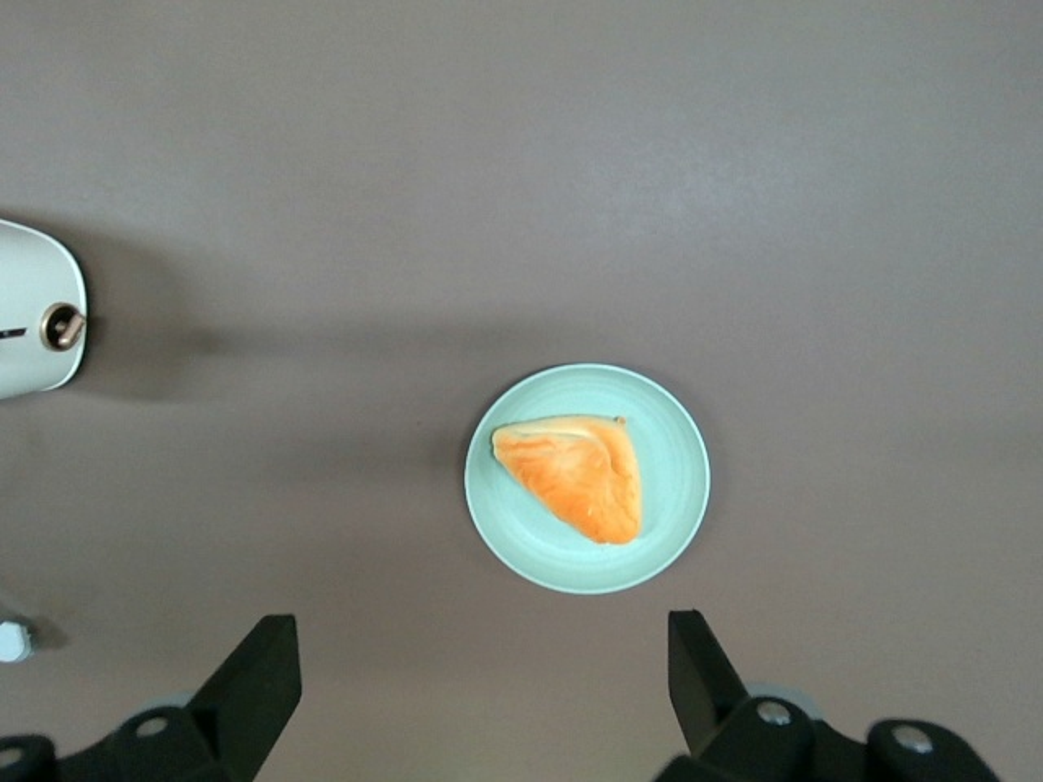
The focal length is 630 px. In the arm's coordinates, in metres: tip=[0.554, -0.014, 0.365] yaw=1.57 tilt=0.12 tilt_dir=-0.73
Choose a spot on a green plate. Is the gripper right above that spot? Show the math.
Green plate: pixel (530, 541)
Going straight down, the gripper lands at: (553, 359)
Offset right in the picture ≈ -0.022 m
Offset up in the picture ≈ -0.155 m
Picture right, in the arm's axes = (cos(yaw), sin(yaw)) = (cos(1.57), sin(1.57)) = (0.001, 1.000)
Picture up, in the arm's axes = (-sin(yaw), cos(yaw)) = (-1.000, 0.001)
Move = offset right × picture right + offset up × picture up = -0.022 × (0.001, 1.000) + (-0.155) × (-1.000, 0.001) = (0.155, -0.022) m
Goal = tip + move = (0.554, -0.014) + (0.155, -0.022) = (0.709, -0.036) m
Distance to move = √(0.155² + (-0.022)²) = 0.157 m
Lined up (within 0.02 m)? 0.157 ≥ 0.02, so no
